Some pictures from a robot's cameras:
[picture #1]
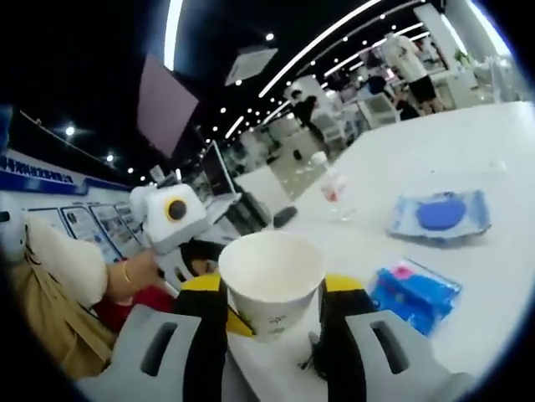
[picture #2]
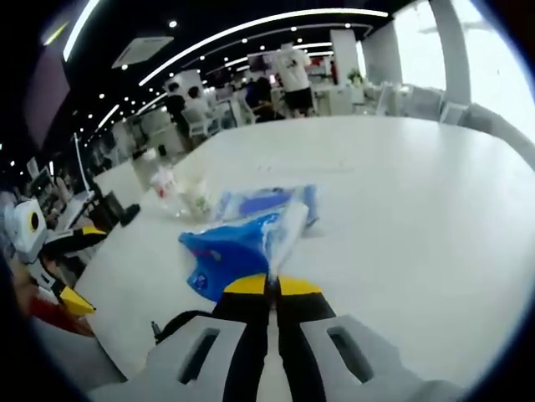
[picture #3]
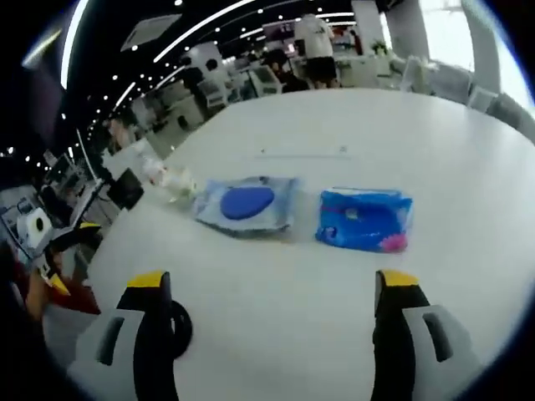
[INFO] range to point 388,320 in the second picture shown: 0.136 metres.
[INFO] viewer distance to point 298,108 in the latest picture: 0.607 metres.
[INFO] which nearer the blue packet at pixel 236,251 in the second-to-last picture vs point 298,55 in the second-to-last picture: The blue packet at pixel 236,251 in the second-to-last picture.
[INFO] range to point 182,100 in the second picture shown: 2.555 metres.
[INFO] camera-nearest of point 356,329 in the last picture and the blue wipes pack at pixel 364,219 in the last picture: Point 356,329 in the last picture.
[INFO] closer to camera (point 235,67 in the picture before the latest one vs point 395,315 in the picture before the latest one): Point 395,315 in the picture before the latest one.
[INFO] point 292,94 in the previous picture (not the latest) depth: 2.239 metres.
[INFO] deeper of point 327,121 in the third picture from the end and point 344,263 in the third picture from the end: Point 327,121 in the third picture from the end.
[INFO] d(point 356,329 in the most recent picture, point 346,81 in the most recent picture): 3.035 metres.
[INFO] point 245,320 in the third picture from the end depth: 0.100 metres.
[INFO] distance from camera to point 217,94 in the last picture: 2.407 metres.
